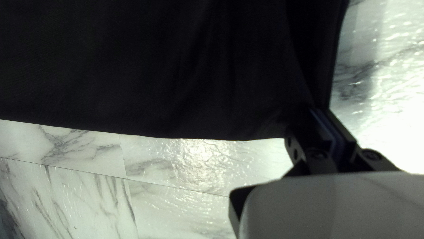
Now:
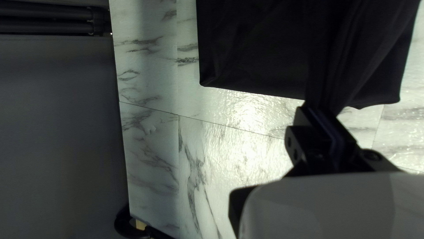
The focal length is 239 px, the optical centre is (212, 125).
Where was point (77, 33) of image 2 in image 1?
out of view
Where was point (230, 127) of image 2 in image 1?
[10, 159]
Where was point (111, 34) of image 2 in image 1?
out of view
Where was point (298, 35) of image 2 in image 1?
[14, 46]
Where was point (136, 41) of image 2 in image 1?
out of view
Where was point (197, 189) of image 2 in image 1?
[14, 232]
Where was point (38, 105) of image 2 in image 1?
out of view
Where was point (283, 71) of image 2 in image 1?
[21, 89]
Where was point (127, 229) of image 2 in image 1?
out of view
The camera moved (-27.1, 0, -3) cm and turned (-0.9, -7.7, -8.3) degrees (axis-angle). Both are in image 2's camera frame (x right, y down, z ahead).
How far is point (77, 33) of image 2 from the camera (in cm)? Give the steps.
Match in image 1: out of view, so can't triangulate
Estimated depth ≈ 43.4 cm
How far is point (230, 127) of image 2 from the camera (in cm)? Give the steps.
Match in image 1: (10, 159)
Lens distortion: small
Corrected for the turn = (10, 159) rotated by (0.9, 7.7, 8.3) degrees = (58, 128)
Disparity in x = 58 − 230 = -172 px
Pixels from centre = 58 − 212 = -154 px
Depth = (focal length × move right − pixels from centre × move ahead) / disparity = (239 × (-27.1) − (-154) × (-3)) / (-172) = (-6476.9 − 462) / (-172) = -6938.9 / (-172) = 40.3 cm
